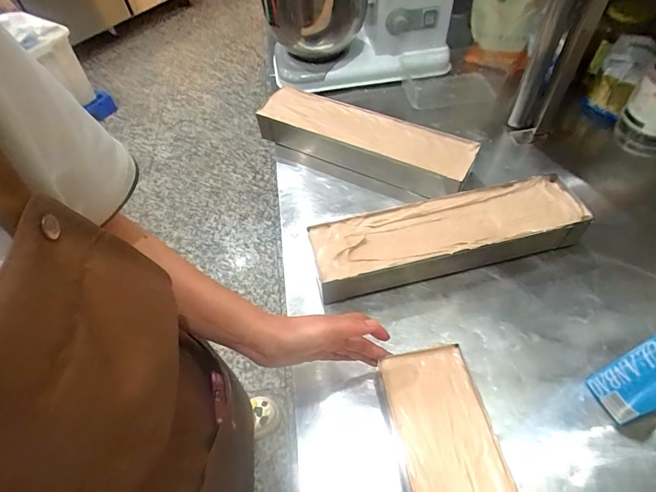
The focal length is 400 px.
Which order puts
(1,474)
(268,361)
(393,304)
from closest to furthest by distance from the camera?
(1,474) → (268,361) → (393,304)

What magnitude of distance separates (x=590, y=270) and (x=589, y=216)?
0.083 metres

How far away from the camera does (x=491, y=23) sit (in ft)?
2.830

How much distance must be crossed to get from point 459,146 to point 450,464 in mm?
489

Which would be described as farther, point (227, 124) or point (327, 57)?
point (227, 124)

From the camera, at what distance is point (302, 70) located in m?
0.878

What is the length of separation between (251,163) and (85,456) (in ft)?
6.123

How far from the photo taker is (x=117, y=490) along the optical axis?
252mm

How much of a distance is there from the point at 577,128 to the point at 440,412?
73.5 cm

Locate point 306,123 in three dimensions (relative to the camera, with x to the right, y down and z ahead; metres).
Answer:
(-0.040, -0.229, 0.737)

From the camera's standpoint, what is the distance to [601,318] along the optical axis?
54.7 cm

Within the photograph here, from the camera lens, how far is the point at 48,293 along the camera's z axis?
19.9 cm

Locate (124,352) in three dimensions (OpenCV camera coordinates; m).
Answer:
(-0.123, 0.064, 0.237)

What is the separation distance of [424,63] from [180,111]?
68.67 inches

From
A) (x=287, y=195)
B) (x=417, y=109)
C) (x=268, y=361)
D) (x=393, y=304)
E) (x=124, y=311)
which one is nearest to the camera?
(x=124, y=311)

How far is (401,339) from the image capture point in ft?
1.782

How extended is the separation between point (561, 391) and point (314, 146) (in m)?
0.547

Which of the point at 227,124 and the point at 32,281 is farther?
the point at 227,124

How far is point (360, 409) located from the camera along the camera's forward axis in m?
0.497

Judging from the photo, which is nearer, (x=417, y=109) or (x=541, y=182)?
(x=541, y=182)

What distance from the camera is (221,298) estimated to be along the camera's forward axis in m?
0.383

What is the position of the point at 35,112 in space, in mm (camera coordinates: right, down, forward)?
(-170, -78, 228)

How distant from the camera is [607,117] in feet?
2.615
